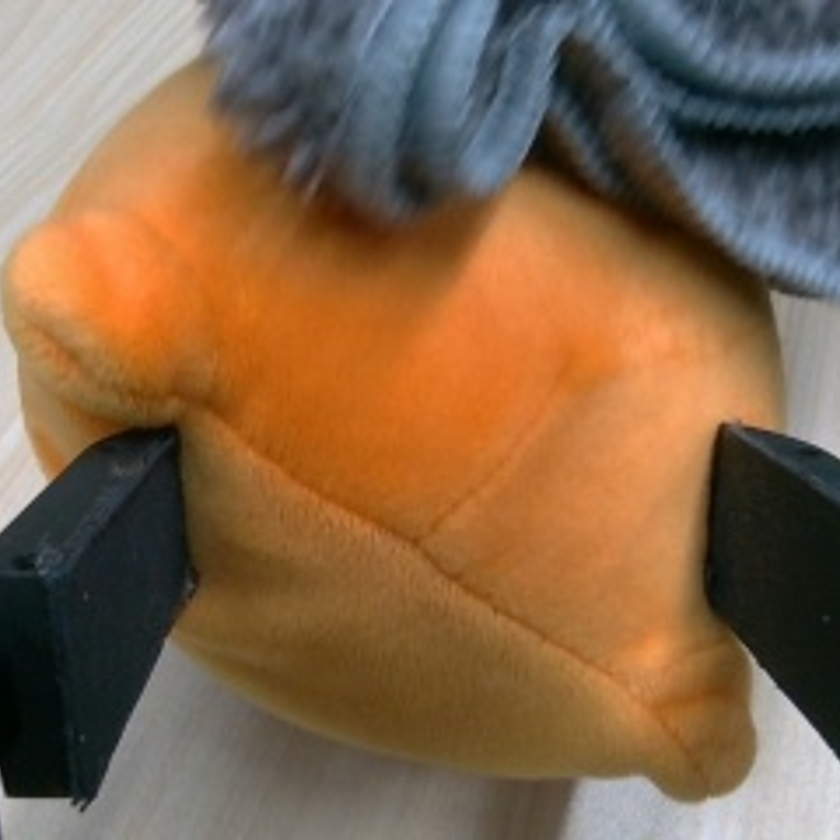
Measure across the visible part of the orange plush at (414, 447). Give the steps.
True size ≈ 8.2 cm
Edge pixels: (9, 321), (703, 538)
Apparent size = √((703 − 9)² + (538 − 321)²) = 727 px
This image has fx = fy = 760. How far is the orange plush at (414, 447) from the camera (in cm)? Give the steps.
Distance from the camera = focal length × true size / apparent size = 760 × 8.2 / 727 = 8.6 cm
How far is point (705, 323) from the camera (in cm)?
8.9
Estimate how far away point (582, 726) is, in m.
0.086
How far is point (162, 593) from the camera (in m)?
0.083
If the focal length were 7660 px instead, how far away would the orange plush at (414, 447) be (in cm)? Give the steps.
Distance from the camera = focal length × true size / apparent size = 7660 × 8.2 / 727 = 86.4 cm
